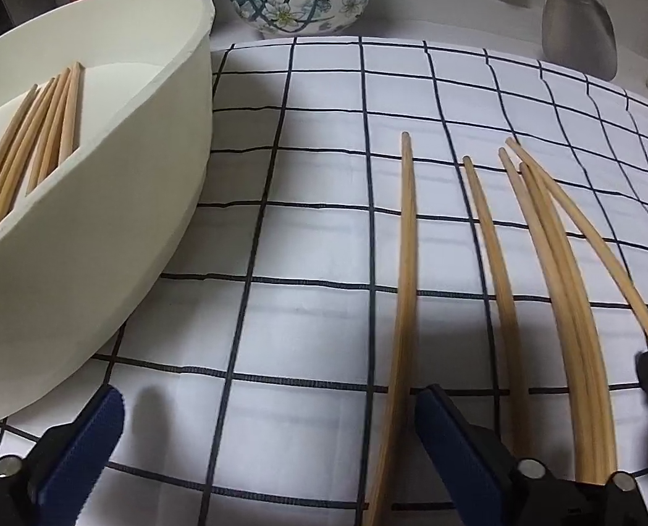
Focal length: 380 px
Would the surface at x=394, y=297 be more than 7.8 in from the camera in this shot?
no
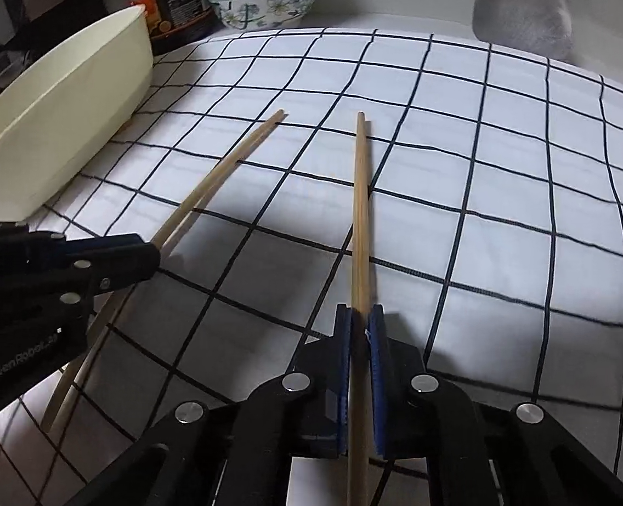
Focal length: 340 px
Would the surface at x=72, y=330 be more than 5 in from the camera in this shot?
no
